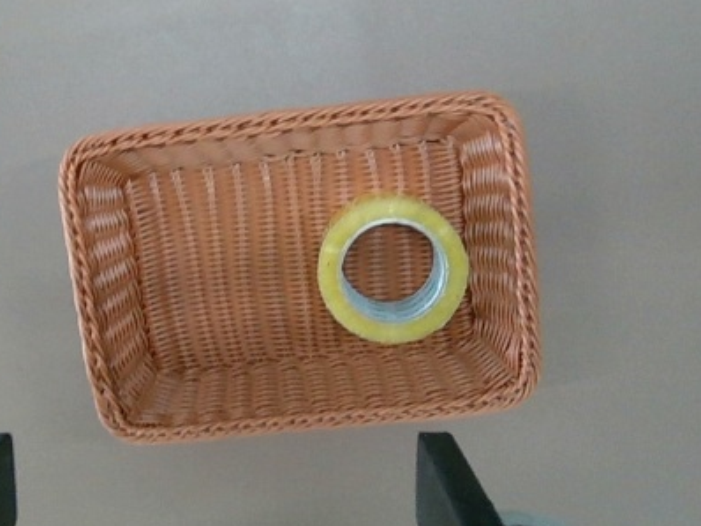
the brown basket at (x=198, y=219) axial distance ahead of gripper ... 40.2 cm.
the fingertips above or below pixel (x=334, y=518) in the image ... Above.
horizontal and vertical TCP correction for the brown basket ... 4.2 cm to the left and 0.4 cm up.
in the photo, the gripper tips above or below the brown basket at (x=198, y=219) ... Below.
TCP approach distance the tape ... 35.2 cm.
